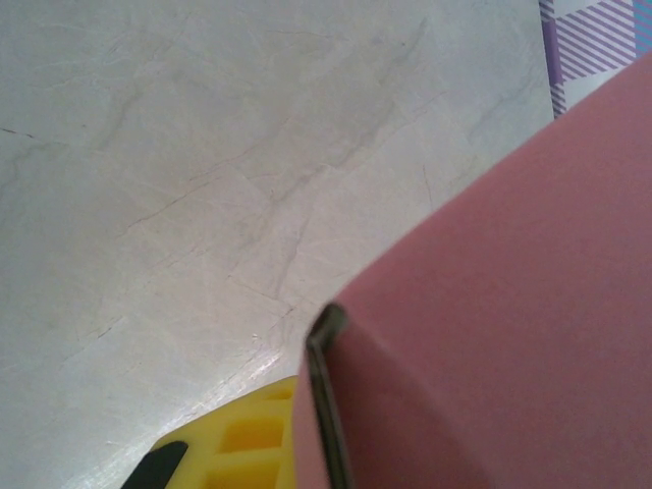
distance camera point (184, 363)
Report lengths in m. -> Looks like 0.254 meters.
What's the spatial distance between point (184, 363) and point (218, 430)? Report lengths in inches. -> It's about 8.1 inches.
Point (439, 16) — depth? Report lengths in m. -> That's 0.388 meters.
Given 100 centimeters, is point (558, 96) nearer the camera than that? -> Yes.
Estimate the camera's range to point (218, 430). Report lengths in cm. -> 6.6 centimeters, roughly.
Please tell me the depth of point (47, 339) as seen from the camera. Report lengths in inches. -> It's about 8.2 inches away.
